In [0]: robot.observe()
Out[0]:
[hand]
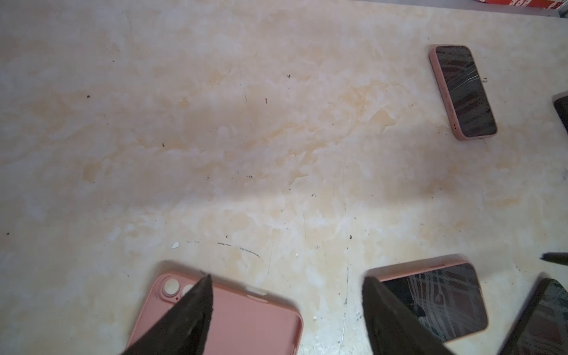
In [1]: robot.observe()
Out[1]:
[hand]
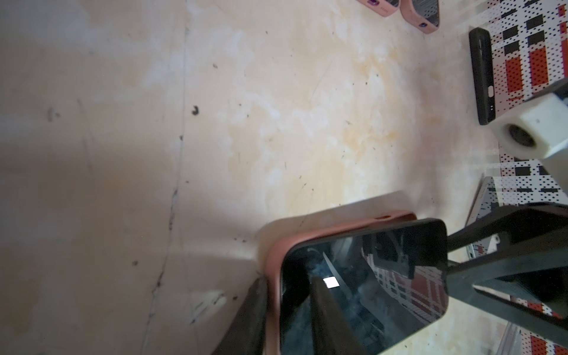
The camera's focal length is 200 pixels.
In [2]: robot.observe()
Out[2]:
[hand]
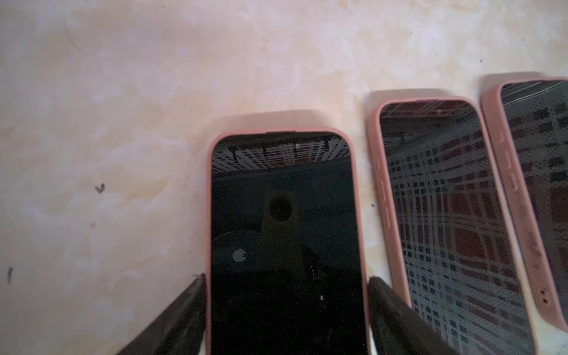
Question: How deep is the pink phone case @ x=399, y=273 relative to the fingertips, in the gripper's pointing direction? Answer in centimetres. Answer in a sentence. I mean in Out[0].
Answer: It's 10 centimeters.

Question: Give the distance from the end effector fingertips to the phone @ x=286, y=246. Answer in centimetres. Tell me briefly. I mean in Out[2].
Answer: Around 2 centimeters, I'd say.

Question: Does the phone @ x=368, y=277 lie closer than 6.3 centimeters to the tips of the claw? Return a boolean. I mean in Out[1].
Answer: True

